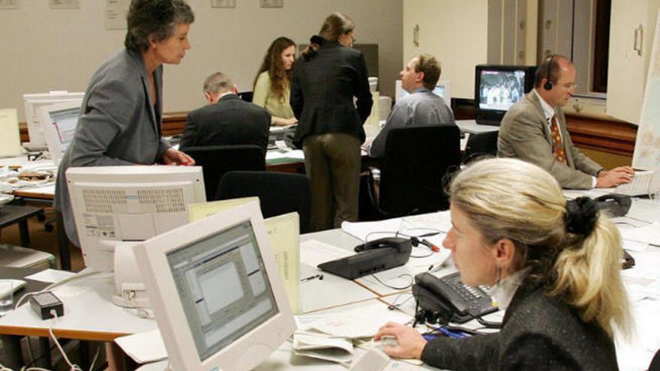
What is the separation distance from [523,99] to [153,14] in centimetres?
191

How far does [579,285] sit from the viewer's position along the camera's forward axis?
1326mm

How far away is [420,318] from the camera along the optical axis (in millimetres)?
2000

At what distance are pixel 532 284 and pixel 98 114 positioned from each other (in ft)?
5.52

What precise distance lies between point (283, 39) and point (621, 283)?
4724 millimetres

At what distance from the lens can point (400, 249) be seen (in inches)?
97.1

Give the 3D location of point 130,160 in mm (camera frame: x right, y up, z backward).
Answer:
(-753, 93, -2602)

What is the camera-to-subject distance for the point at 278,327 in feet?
5.57

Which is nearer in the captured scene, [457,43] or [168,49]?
[168,49]

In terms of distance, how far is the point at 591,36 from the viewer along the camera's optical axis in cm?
575

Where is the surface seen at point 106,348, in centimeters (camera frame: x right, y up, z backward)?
(-70, -51, -217)

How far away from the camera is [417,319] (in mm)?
1996

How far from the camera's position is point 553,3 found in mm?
5777

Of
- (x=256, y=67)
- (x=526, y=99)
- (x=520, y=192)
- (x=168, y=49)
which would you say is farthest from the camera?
(x=256, y=67)

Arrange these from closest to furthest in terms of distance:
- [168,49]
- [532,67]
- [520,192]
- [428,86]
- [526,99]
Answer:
1. [520,192]
2. [168,49]
3. [526,99]
4. [428,86]
5. [532,67]

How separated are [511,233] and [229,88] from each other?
3.04 metres

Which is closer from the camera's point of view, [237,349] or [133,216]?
[237,349]

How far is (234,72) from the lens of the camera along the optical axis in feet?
22.7

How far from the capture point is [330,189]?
458 cm

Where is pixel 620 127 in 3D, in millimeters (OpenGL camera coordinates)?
(2112, 420, -5020)

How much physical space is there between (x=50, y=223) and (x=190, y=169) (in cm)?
410

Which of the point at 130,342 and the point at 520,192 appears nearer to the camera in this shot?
the point at 520,192

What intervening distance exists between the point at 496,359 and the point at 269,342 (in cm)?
54
